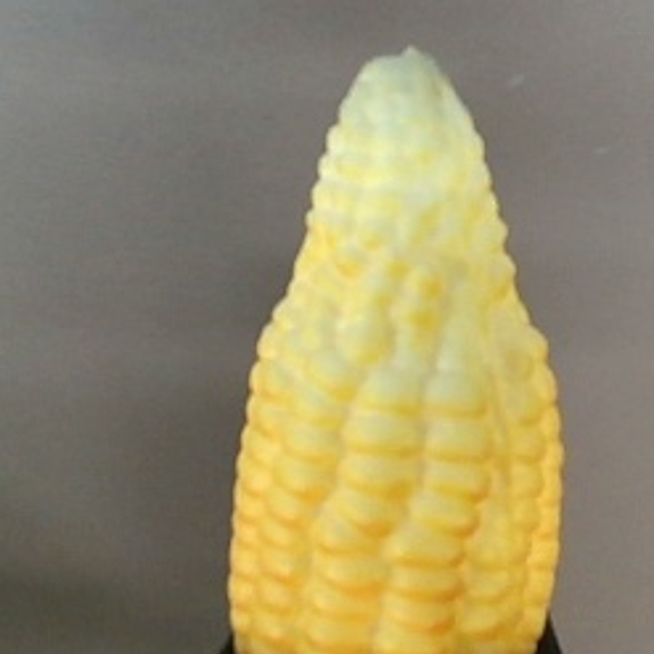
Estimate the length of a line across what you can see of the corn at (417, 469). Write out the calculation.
Actual size ≈ 3.9 cm
Edges: (239, 458), (559, 478)
Size in pixels = √((559 − 239)² + (478 − 458)²) = 321 px
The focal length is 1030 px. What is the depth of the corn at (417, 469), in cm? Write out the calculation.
Depth = focal length × actual size ÷ size in pixels = 1030 × 3.9 ÷ 321 = 12.5 cm
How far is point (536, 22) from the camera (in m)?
0.304
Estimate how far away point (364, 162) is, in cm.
12.7
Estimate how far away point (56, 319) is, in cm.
36.2
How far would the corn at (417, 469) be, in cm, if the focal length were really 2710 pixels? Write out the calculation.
Depth = focal length × actual size ÷ size in pixels = 2710 × 3.9 ÷ 321 = 32.9 cm
